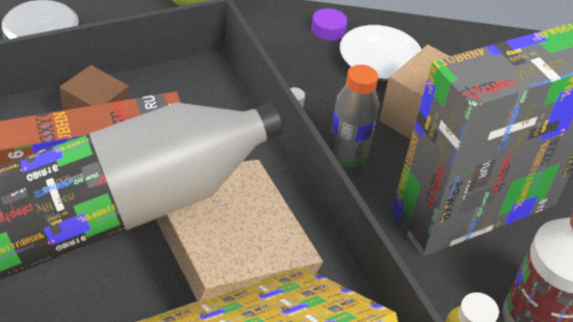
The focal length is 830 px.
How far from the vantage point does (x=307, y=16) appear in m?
1.07

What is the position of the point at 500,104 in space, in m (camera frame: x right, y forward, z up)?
(0.180, 0.688, 0.048)

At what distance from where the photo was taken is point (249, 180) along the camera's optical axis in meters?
0.80

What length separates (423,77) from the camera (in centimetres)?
90.2

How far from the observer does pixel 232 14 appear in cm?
95.1

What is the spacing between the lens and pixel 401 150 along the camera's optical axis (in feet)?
3.02

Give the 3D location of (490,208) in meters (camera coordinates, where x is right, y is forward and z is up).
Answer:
(0.202, 0.813, -0.047)

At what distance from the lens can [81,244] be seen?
0.69 m

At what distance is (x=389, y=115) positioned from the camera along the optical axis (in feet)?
3.06

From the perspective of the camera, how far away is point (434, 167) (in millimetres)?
751
